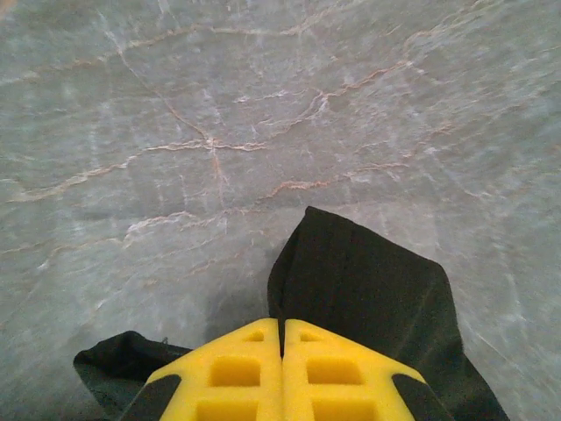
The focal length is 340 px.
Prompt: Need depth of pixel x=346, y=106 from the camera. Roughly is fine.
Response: Roughly 19 centimetres from the viewpoint.

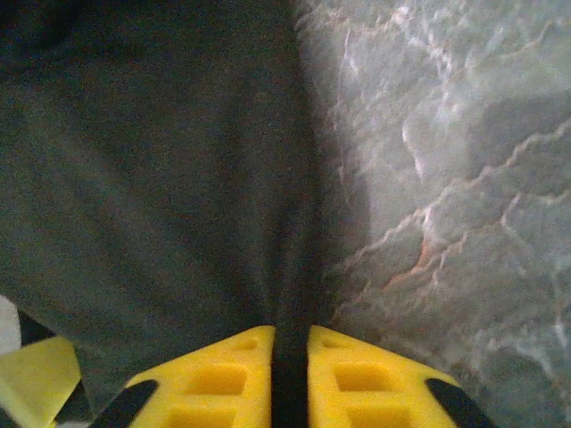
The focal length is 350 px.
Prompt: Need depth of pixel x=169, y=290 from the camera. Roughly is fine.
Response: Roughly 11 centimetres from the viewpoint.

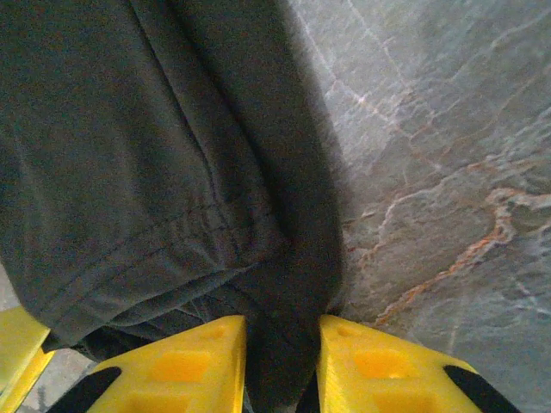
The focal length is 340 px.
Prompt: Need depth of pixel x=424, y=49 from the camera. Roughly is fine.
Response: Roughly 6 centimetres from the viewpoint.

